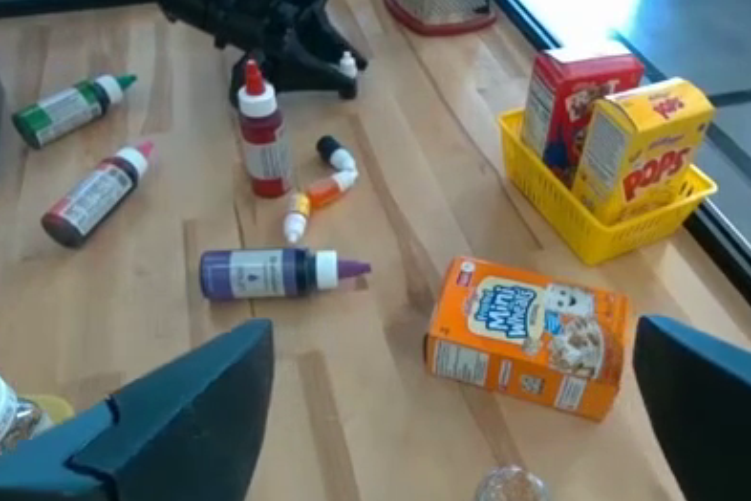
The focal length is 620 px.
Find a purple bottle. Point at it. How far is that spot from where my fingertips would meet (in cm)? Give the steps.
Where the fingertips would meet: at (470, 348), depth ≈ 10.9 cm
Purple bottle: at (251, 274), depth ≈ 43.5 cm
Forward = object depth − fingertip depth = 43.5 − 10.9 = 32.6 cm
Right of the fingertips ≈ -12.2 cm
Down from the fingertips ≈ 0.4 cm
Distance = √(forward² + right² + down²) = √(32.6² + (-12.2)² + 0.4²) = 34.8 cm
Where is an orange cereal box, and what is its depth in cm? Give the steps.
Position in the image: (526, 327)
Edges: (514, 395), (545, 276)
Size in the image = √((545 − 514)² + (395 − 276)²) = 123 px
Physical size ≈ 8.1 cm
Depth = focal length × physical size / size in the image = 620 × 8.1 / 123 = 40.8 cm
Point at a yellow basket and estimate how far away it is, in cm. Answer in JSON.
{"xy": [595, 239], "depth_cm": 46.3}
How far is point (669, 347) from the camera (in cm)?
9.6
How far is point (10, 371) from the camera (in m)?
0.409
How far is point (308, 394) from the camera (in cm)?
40.7
